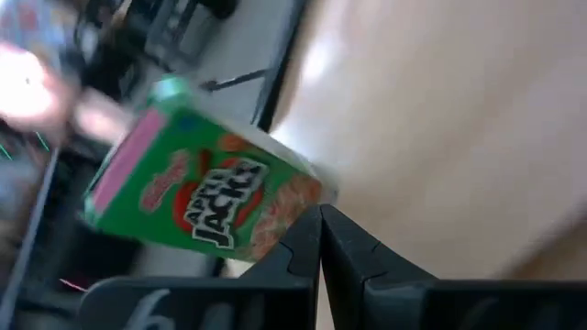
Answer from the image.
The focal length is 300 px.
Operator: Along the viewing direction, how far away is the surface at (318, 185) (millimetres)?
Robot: 198 millimetres
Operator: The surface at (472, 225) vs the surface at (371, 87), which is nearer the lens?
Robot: the surface at (472, 225)
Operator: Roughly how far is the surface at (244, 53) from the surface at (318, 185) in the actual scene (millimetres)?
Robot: 2533 millimetres
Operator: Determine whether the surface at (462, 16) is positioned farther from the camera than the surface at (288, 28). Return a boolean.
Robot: false
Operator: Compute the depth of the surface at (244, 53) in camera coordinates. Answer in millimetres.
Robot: 2495 millimetres
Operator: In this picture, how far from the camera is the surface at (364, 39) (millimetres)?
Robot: 233 millimetres
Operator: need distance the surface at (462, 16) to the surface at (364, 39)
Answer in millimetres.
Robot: 72 millimetres
